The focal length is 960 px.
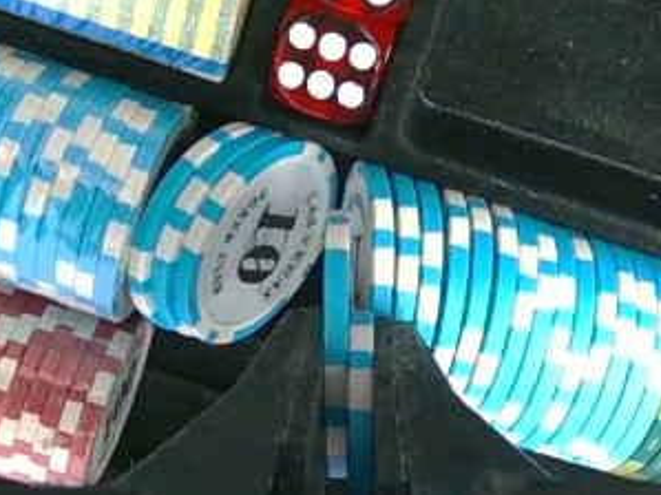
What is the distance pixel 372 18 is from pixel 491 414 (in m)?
0.067

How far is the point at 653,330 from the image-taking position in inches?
6.00

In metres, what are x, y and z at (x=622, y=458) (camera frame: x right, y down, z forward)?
(0.049, 0.035, 0.158)

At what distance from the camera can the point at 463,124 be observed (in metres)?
0.173

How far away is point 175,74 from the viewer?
15.8 cm

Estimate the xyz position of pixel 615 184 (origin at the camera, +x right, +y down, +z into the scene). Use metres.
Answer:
(0.051, -0.011, 0.170)

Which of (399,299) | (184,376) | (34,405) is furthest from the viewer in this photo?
(184,376)

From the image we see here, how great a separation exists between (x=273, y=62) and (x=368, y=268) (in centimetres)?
3.6

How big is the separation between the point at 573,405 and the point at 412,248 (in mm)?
37

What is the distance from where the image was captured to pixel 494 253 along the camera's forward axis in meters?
0.154

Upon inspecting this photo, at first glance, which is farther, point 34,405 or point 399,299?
point 34,405

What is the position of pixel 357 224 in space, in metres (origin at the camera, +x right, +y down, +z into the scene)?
(0.005, -0.004, 0.161)

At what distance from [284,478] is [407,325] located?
0.174 ft

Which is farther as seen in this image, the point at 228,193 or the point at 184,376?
the point at 184,376

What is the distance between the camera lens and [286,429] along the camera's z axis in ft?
0.311

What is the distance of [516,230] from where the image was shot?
157 millimetres

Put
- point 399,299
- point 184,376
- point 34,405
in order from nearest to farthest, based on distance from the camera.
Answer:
point 399,299 → point 34,405 → point 184,376

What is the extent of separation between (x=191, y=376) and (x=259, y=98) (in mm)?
75

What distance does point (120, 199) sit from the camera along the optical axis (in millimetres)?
149

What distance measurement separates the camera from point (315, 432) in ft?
0.344

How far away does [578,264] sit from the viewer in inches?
6.13

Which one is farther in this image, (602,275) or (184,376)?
(184,376)

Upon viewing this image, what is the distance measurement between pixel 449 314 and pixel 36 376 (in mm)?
74
